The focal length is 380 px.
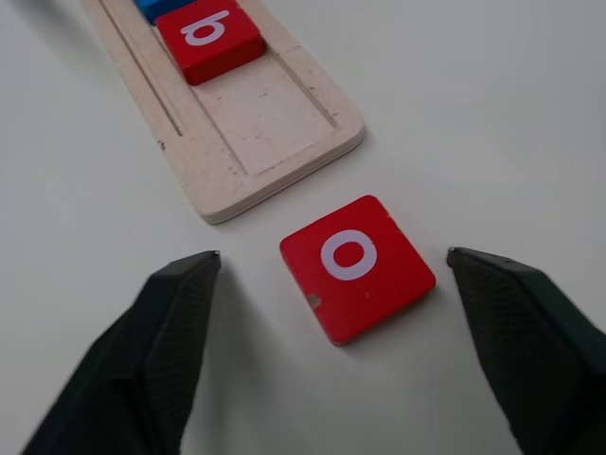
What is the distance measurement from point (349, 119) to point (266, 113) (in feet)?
0.089

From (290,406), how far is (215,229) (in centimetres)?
5.1

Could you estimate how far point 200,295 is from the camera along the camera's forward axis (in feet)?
0.285

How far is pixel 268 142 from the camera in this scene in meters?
0.116

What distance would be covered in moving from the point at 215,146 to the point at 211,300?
46mm

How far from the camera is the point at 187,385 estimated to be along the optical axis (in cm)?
7.7

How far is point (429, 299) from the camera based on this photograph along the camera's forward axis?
97 mm

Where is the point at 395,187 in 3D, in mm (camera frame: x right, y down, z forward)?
(29, -12, 111)

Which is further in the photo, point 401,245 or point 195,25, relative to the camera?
point 195,25

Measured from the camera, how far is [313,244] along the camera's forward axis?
0.096 m

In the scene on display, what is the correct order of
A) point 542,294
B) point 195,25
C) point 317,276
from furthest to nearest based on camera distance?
point 195,25, point 317,276, point 542,294

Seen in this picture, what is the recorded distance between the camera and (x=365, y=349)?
0.303 feet

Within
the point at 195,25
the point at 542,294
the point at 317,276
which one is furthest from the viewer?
the point at 195,25

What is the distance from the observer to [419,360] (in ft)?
0.296

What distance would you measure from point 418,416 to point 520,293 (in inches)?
1.47

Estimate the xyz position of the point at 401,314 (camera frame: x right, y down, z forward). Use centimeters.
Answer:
(2.7, 2.2, 9.5)

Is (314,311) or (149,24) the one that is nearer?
(314,311)

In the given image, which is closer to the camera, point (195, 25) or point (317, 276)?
point (317, 276)

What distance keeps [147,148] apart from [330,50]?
2.90 inches

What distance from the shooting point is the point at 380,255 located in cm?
9.3

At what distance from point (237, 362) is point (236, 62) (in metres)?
0.098

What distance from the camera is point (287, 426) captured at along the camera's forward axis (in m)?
0.086

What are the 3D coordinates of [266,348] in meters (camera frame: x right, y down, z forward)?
(-0.008, 0.031, 0.094)
